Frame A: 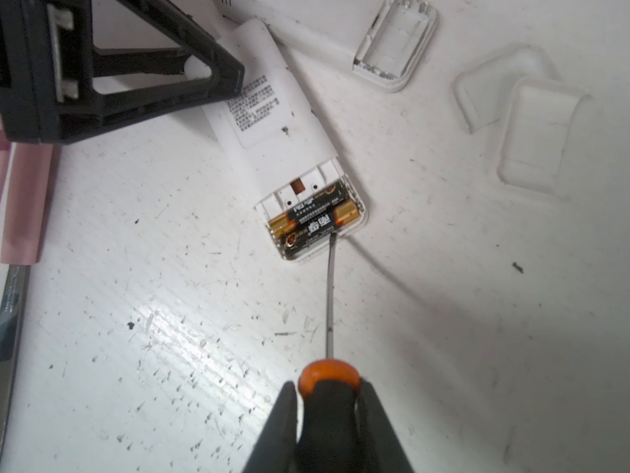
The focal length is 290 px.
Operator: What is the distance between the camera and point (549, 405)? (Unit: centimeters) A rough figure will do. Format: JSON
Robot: {"result_cm": 14}
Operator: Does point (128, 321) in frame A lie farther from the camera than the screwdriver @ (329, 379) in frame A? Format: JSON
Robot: {"result": true}
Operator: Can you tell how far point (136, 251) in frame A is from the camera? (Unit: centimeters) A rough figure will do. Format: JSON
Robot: {"result_cm": 17}
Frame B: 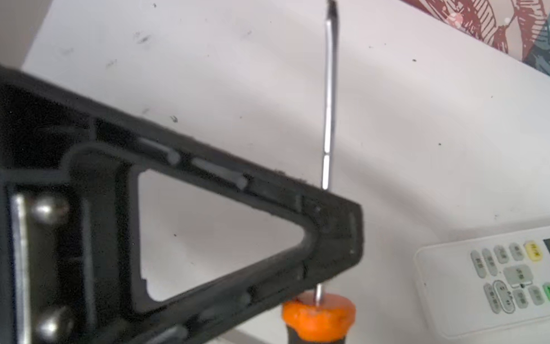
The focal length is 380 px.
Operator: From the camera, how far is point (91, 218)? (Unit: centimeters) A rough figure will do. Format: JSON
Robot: {"result_cm": 9}
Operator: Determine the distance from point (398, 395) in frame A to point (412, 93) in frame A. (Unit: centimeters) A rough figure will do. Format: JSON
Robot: {"result_cm": 15}
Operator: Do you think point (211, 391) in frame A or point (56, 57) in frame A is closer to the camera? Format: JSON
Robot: {"result": "point (56, 57) in frame A"}
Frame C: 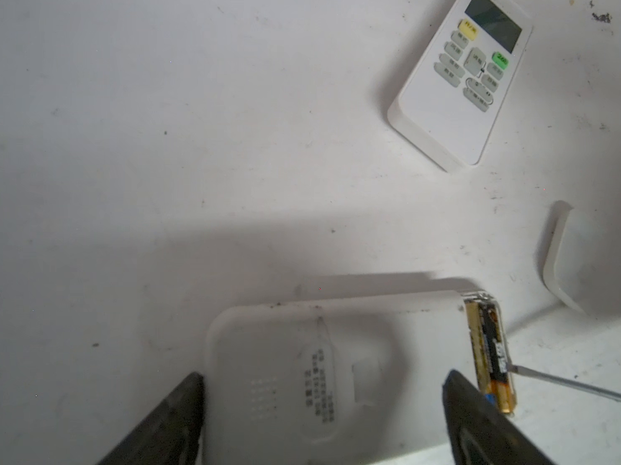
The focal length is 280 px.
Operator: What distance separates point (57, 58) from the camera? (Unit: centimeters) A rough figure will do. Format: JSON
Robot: {"result_cm": 12}
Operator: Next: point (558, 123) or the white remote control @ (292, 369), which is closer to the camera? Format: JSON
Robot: {"result": "white remote control @ (292, 369)"}
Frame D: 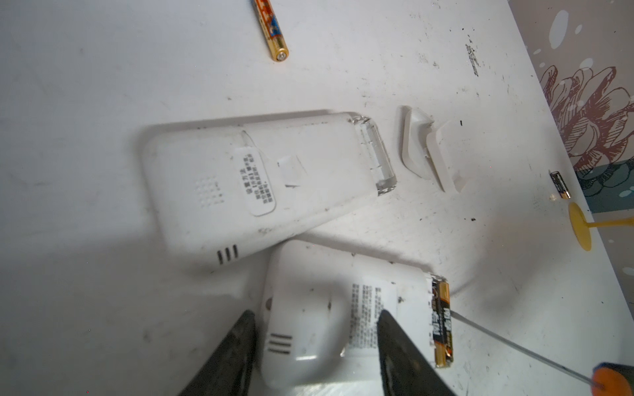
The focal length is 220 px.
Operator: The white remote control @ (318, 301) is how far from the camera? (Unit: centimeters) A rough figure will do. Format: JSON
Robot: {"result_cm": 10}
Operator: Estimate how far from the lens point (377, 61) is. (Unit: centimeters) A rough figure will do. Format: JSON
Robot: {"result_cm": 19}
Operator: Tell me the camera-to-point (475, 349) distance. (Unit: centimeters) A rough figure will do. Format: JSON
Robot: {"result_cm": 17}
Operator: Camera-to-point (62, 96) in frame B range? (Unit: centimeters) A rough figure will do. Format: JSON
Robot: {"result_cm": 8}
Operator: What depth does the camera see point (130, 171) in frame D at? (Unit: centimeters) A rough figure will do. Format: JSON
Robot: {"result_cm": 9}
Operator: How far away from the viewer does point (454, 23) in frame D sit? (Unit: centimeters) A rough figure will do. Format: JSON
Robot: {"result_cm": 30}
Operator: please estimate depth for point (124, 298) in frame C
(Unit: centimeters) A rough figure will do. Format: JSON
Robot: {"result_cm": 11}
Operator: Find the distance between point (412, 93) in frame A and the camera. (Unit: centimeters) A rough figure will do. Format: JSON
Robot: {"result_cm": 16}
